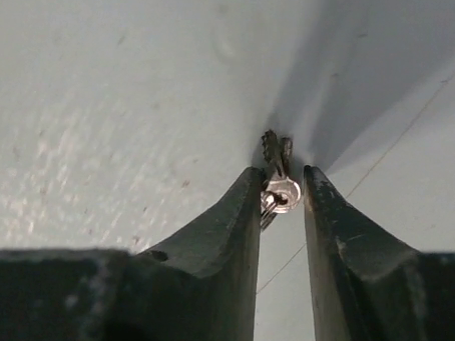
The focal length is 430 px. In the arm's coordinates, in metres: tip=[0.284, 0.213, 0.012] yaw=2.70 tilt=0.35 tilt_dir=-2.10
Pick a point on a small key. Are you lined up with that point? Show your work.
Small key: at (281, 191)
Going straight down, the gripper lands at: (282, 174)
Error right in the picture ≈ 0.000 m
Error up in the picture ≈ -0.007 m
Picture right, in the arm's axes = (cos(yaw), sin(yaw)) = (cos(2.70), sin(2.70)) = (-0.904, 0.427)
Picture up, in the arm's axes = (-sin(yaw), cos(yaw)) = (-0.427, -0.904)
Move = error right × picture right + error up × picture up = 0.000 × (-0.904, 0.427) + (-0.007) × (-0.427, -0.904) = (0.003, 0.006) m
Goal = tip + move = (0.284, 0.213) + (0.003, 0.006) = (0.287, 0.219) m
Distance to move = √(0.003² + 0.006²) = 0.007 m
Lined up (within 0.02 m)? 0.007 < 0.02, so yes
